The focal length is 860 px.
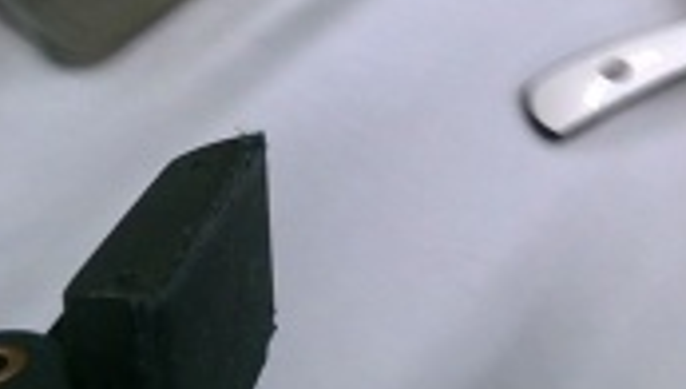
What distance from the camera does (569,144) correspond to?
7.41 inches

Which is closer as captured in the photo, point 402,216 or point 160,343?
point 160,343

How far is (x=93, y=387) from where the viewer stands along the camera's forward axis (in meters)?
0.07

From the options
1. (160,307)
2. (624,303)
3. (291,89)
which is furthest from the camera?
(291,89)

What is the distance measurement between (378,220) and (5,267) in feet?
0.24

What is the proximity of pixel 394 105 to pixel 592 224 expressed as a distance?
0.05 m

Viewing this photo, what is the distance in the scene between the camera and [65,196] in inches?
7.17

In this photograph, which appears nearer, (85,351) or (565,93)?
(85,351)

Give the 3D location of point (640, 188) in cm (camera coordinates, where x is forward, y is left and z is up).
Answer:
(18.2, -6.5, 0.1)

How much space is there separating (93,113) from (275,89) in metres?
0.04

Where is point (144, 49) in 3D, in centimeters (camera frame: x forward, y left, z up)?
(20.1, 4.4, 3.3)

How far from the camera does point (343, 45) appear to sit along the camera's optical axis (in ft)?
0.66

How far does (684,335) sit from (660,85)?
0.06 metres

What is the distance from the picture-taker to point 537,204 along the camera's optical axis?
18.0 centimetres

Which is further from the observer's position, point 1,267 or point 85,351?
point 1,267

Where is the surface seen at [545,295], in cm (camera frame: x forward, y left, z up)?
(17.0, -4.1, -2.0)

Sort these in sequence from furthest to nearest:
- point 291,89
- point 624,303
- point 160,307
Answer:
point 291,89 → point 624,303 → point 160,307

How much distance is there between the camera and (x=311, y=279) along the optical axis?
172mm

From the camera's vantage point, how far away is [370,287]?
0.17 m

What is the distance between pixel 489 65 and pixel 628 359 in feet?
0.25

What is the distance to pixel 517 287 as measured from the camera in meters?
0.17

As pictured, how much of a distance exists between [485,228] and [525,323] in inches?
0.86

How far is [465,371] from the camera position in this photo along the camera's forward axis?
0.16m
